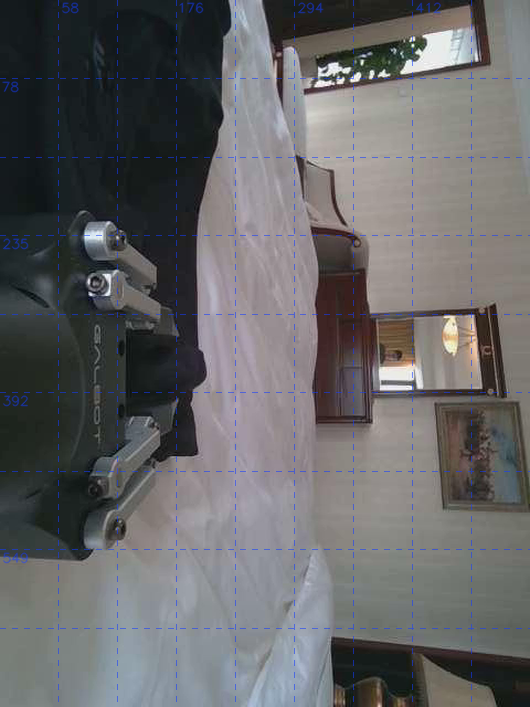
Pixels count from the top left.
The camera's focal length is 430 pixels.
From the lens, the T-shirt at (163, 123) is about 0.35 m away.
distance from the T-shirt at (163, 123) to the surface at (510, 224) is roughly 3.98 m
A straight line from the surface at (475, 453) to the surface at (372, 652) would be 1.60 m long.
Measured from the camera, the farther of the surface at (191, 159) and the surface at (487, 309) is the surface at (487, 309).
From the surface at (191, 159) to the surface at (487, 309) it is 3.52 m.
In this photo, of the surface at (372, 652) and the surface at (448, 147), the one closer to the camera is the surface at (372, 652).
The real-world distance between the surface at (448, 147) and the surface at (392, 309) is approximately 1.60 m.
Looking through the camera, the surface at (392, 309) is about 3.64 m away.
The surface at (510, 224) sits 3.58 m from the camera.
